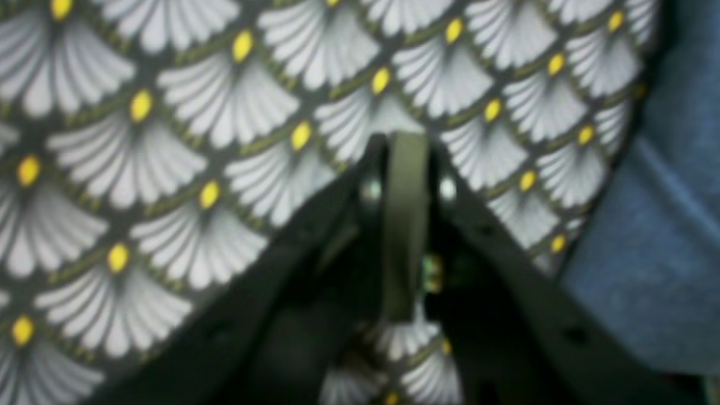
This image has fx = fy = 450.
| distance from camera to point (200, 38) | 11 centimetres |
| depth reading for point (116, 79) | 11 centimetres |
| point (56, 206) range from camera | 11 centimetres |
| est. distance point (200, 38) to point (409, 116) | 6 centimetres |
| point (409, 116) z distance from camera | 13 centimetres |
